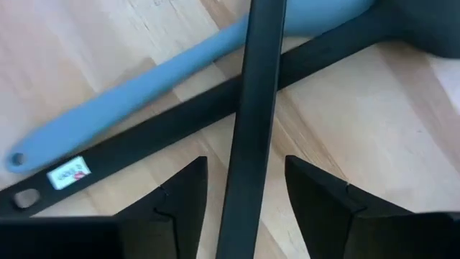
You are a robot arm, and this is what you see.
1. Is the fingertip distance to the pale blue-grey spatula at [129, 101] shorter than 0.05 m? Yes or no?
no
2. Fingertips to the black handle at [253, 123], what's the distance?
0.024 m
